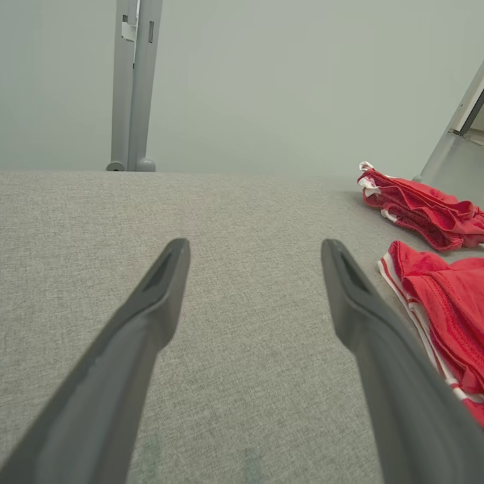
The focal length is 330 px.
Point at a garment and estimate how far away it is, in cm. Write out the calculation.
Pixel: (425, 210)
Edge pixels: (419, 232), (435, 189)
Apparent size = sqrt((435 - 419)**2 + (232 - 189)**2) = 46 px
Physical size ~ 5.4 cm
Distance = focal length * physical size / apparent size = 330 * 5.4 / 46 = 38.7 cm
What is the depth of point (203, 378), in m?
0.18
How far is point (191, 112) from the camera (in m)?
0.64
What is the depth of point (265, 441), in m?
0.16
